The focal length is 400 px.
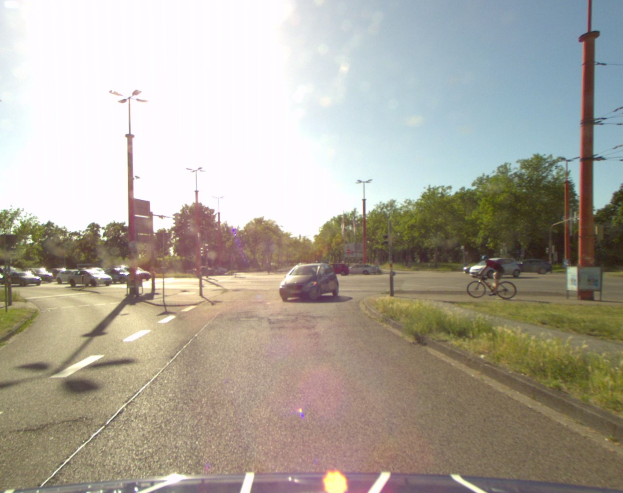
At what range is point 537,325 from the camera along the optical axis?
10004 mm

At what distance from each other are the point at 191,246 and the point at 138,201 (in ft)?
163

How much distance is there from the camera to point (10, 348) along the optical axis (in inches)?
320

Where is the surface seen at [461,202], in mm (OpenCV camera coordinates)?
(27565, -8118, 83273)

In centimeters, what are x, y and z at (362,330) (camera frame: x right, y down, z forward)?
(112, 204, 983)

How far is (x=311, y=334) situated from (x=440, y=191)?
65.2m

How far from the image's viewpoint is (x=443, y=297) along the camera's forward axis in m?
19.2

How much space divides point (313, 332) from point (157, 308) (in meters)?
8.82

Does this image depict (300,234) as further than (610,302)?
Yes

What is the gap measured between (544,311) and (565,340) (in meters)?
5.58

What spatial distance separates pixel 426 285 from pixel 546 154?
50.6 metres

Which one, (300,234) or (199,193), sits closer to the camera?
(199,193)

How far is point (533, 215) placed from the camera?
218 feet

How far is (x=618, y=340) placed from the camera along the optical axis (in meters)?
8.24

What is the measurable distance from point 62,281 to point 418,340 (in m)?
42.0

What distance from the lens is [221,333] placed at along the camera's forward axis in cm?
984

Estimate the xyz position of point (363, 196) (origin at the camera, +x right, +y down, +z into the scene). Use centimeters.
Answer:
(645, -664, 5677)

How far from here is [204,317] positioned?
1278 centimetres

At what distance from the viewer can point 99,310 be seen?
15.7 meters

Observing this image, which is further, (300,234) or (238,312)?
(300,234)

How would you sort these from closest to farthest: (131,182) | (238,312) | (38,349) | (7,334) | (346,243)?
(38,349), (7,334), (238,312), (131,182), (346,243)

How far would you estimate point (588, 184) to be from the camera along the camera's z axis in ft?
56.5

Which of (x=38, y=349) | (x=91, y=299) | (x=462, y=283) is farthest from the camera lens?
(x=462, y=283)
